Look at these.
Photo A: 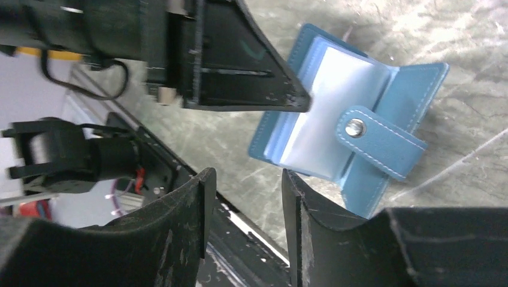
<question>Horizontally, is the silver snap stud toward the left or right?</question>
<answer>Right</answer>
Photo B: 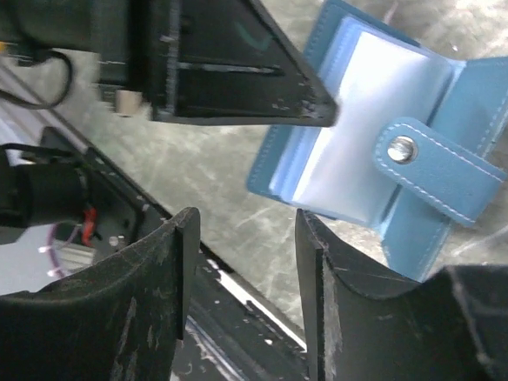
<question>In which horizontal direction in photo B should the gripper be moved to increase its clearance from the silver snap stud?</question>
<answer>Left</answer>
